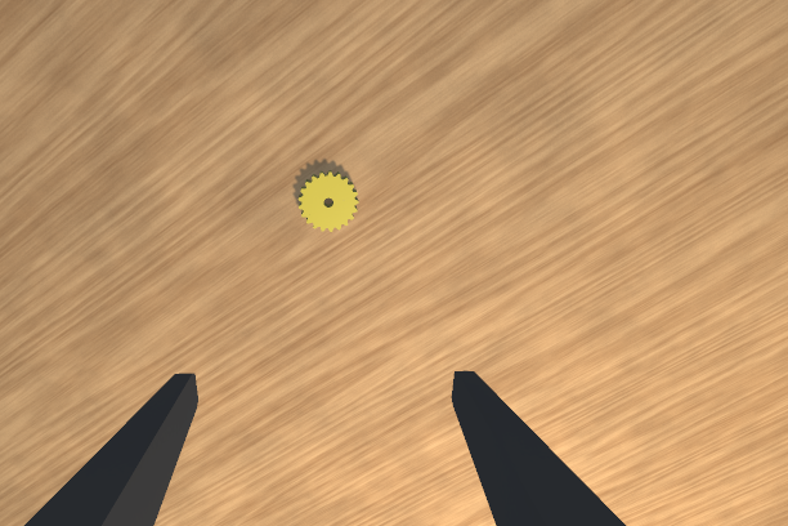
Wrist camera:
1. How far left/right must the TCP travel to sit in line with the spot at pixel (756,359) in inches? Roughly is fine. Tell me briefly.
My estimate is 13 inches to the right.
2. How far left/right must the TCP travel to sit in line with the spot at pixel (21,498) in inches? Roughly is fine. Tell me briefly.
My estimate is 10 inches to the left.
3. How far left/right must the TCP travel to sit in line with the spot at pixel (12,39) in inches? Roughly is fine. Tell me briefly.
My estimate is 7 inches to the left.
4. What is the current distance between the fingertips and the gear at (325,191) in inches? Roughly is fine. Tell me briefly.
Looks like 7 inches.
5. Vertical misalignment, gripper frame, to the spot at pixel (12,39): how much and which way in inches? Roughly is fine. Tell me briefly.
About 4 inches up.
6. Measure how far the spot at pixel (21,498) sits above or below the gripper's centerline in the wrist view. Report lengths in inches. Roughly is fine. Tell me briefly.
Approximately 10 inches down.
7. How much reach is still needed along the approach axis to get level with the spot at pixel (21,498) in inches? Roughly is fine. Tell me briefly.
Close to 7 inches.
